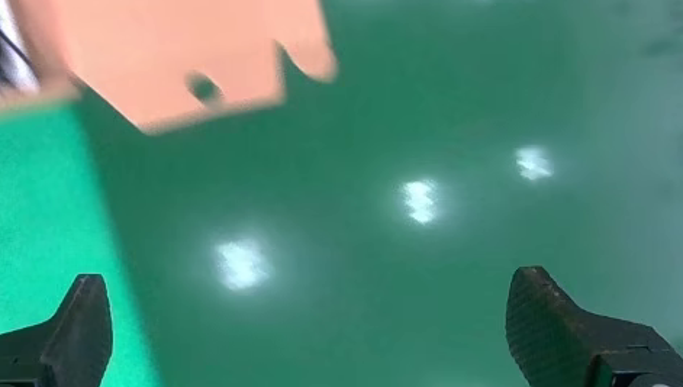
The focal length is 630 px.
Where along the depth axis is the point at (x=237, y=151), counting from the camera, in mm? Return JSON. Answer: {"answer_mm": 557}
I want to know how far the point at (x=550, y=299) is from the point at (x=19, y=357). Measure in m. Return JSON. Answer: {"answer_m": 0.106}
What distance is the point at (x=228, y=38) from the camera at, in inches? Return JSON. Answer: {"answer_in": 20.8}
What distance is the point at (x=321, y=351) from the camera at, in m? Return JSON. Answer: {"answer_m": 0.598}
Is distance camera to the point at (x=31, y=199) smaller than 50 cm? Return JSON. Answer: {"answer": true}
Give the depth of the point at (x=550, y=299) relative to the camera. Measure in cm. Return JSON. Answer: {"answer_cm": 13.6}
